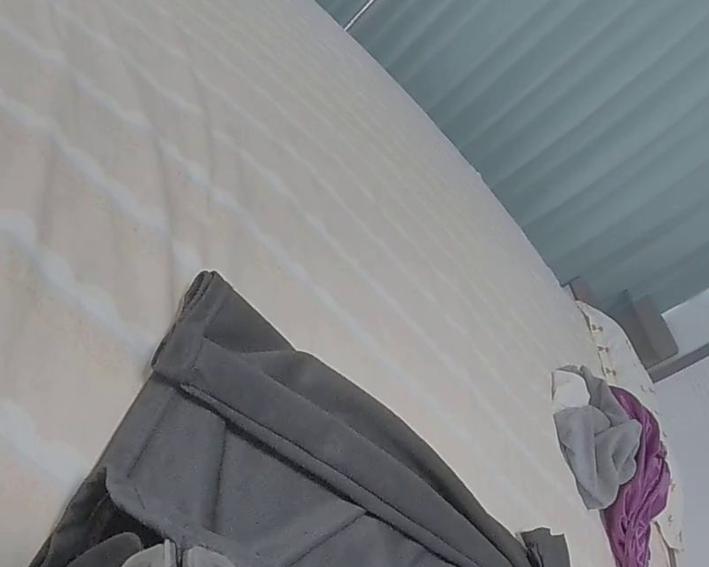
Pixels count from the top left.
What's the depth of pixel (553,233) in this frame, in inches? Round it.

75in

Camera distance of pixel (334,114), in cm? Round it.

66cm

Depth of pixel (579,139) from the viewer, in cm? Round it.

168cm

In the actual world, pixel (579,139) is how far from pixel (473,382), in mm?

1483mm

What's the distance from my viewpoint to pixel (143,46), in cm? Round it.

38cm

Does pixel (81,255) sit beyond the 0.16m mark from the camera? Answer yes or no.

yes

